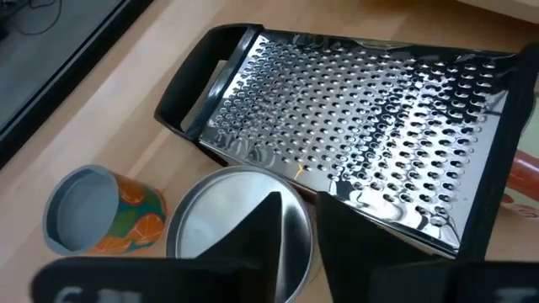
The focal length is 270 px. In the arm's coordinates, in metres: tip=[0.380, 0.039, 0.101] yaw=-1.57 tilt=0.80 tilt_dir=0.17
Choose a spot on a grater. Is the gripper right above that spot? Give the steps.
Grater: at (362, 126)
Spot straight below the gripper: (299, 206)
Gap right in the image ≈ 0.036 m
Gap up in the image ≈ 0.051 m
Image right, in the arm's axes = (cos(yaw), sin(yaw)) = (cos(-1.57), sin(-1.57)) = (0.001, -1.000)
Image up, in the arm's axes = (-sin(yaw), cos(yaw)) = (1.000, 0.001)
Move = gap right * image right + gap up * image up = 0.036 * (0.001, -1.000) + 0.051 * (1.000, 0.001) = (0.051, -0.036) m
Goal = tip + move = (0.380, 0.039) + (0.051, -0.036) = (0.431, 0.003) m
Distance to move = sqrt(0.051^2 + (-0.036)^2) = 0.062 m
Lined up (within 0.02 m)? 0.062 >= 0.02, so no
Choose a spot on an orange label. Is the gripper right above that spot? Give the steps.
Orange label: at (145, 228)
Spot straight below the gripper: (299, 206)
Gap right in the image ≈ -0.127 m
Gap up in the image ≈ 0.008 m (measured parallel to the ground, though from here the point appears below the landing spot)
Image right, in the arm's axes = (cos(yaw), sin(yaw)) = (cos(-1.57), sin(-1.57)) = (0.001, -1.000)
Image up, in the arm's axes = (-sin(yaw), cos(yaw)) = (1.000, 0.001)
Move = gap right * image right + gap up * image up = -0.127 * (0.001, -1.000) + 0.008 * (1.000, 0.001) = (0.008, 0.127) m
Goal = tip + move = (0.380, 0.039) + (0.008, 0.127) = (0.388, 0.166) m
Distance to move = sqrt(0.008^2 + 0.127^2) = 0.127 m
Lined up (within 0.02 m)? 0.127 >= 0.02, so no
